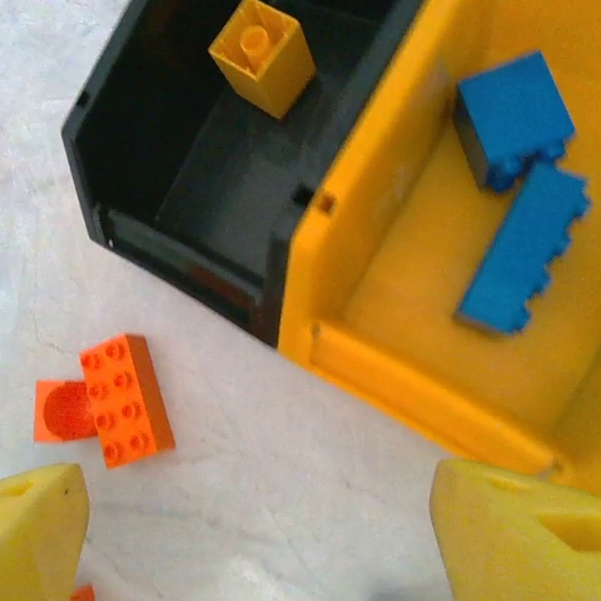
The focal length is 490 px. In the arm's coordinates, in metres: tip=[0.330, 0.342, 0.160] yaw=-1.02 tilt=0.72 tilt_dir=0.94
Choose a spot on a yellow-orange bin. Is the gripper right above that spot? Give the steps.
Yellow-orange bin: pixel (406, 294)
Where the gripper would land: (357, 436)
Error right in the image ≈ 0.027 m
Error up in the image ≈ 0.062 m
Image right, in the arm's axes = (cos(yaw), sin(yaw)) = (cos(-1.02), sin(-1.02)) = (0.523, -0.852)
Image up, in the arm's axes = (-sin(yaw), cos(yaw)) = (0.852, 0.523)
Move = error right * image right + error up * image up = 0.027 * (0.523, -0.852) + 0.062 * (0.852, 0.523) = (0.067, 0.009) m
Goal = tip + move = (0.330, 0.342) + (0.067, 0.009) = (0.397, 0.351) m
Distance to move = sqrt(0.067^2 + 0.009^2) = 0.068 m
Lined up (within 0.02 m)? 0.068 >= 0.02, so no
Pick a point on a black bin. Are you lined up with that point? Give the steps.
Black bin: pixel (218, 163)
Where the gripper would land: (357, 436)
Error right in the image ≈ -0.066 m
Error up in the image ≈ 0.145 m
Image right, in the arm's axes = (cos(yaw), sin(yaw)) = (cos(-1.02), sin(-1.02)) = (0.523, -0.852)
Image up, in the arm's axes = (-sin(yaw), cos(yaw)) = (0.852, 0.523)
Move = error right * image right + error up * image up = -0.066 * (0.523, -0.852) + 0.145 * (0.852, 0.523) = (0.089, 0.132) m
Goal = tip + move = (0.330, 0.342) + (0.089, 0.132) = (0.419, 0.474) m
Distance to move = sqrt(0.089^2 + 0.132^2) = 0.159 m
Lined up (within 0.02 m)? 0.159 >= 0.02, so no
